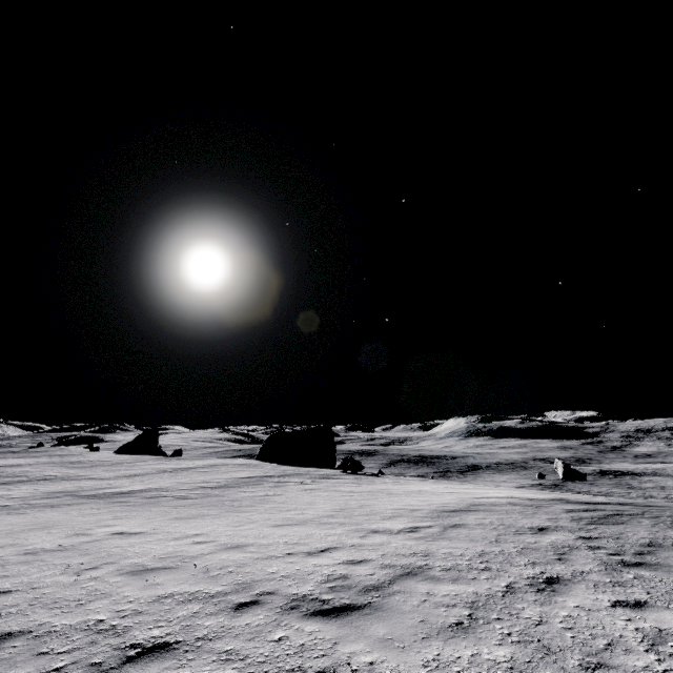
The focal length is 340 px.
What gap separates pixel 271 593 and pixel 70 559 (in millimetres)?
5391

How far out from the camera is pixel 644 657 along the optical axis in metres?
3.42

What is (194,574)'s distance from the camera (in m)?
6.02

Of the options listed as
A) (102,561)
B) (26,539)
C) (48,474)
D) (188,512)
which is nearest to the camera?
(102,561)

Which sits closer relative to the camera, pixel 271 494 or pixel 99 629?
pixel 99 629

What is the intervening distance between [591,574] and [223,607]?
5983mm

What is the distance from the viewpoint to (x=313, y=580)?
555 centimetres

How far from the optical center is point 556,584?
208 inches

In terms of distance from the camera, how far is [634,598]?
4727 mm

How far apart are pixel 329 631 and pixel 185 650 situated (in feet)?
5.39

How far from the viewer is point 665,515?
10.8 meters

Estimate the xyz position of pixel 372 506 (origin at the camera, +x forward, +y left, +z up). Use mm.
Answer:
(12891, -1390, -6506)

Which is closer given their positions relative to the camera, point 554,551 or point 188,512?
point 554,551

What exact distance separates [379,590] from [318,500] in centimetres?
1071

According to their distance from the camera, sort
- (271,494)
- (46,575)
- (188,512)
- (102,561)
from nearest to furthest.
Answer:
1. (46,575)
2. (102,561)
3. (188,512)
4. (271,494)

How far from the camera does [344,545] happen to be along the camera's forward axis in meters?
7.56

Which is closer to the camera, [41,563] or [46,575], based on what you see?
[46,575]

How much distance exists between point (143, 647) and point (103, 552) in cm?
520

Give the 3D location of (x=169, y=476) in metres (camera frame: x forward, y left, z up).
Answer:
(27.88, 13.81, -11.63)

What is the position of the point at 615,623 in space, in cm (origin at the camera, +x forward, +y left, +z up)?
(406, -337, -346)

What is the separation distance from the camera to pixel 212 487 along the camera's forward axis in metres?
20.5

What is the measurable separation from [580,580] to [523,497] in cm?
1132

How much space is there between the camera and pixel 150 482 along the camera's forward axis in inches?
982
